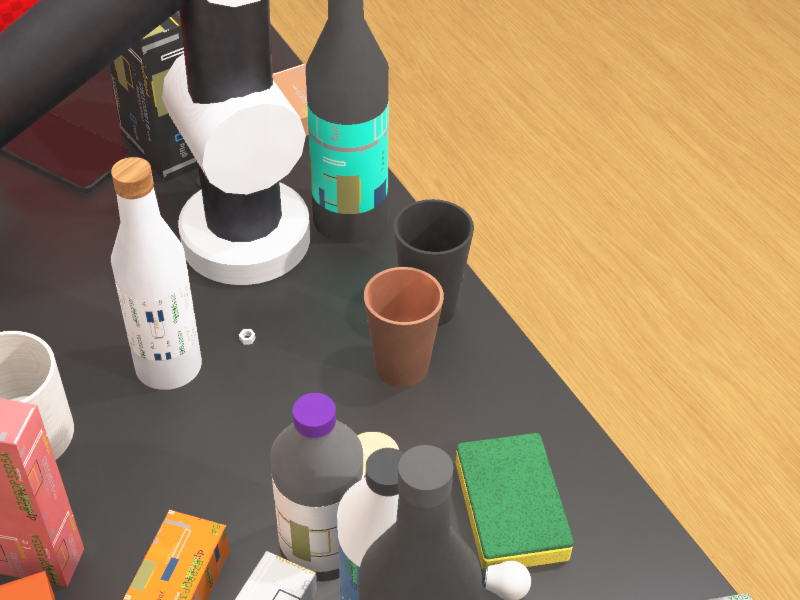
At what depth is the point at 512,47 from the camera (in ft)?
9.973

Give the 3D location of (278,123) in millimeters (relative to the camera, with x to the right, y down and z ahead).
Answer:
(-106, -154, 1058)

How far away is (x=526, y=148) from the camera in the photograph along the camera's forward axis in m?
2.768

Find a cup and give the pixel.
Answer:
(403, 340)

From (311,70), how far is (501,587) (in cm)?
48.2

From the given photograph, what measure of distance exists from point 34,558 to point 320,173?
446mm

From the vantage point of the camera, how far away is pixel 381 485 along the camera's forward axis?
30.91 inches

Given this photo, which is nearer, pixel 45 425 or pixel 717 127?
pixel 45 425

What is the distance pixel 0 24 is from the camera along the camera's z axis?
4.504ft

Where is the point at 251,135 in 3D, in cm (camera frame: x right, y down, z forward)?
(-12.9, -14.3, 105.3)

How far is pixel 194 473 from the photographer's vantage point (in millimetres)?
1019

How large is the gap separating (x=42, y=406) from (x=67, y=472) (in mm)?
72

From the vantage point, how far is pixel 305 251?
1194 mm

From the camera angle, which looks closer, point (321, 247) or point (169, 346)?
point (169, 346)

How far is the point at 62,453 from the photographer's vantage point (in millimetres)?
1031

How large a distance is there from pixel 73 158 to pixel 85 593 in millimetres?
521

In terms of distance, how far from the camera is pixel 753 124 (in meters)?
2.840

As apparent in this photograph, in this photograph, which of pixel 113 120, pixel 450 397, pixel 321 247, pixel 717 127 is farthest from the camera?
pixel 717 127
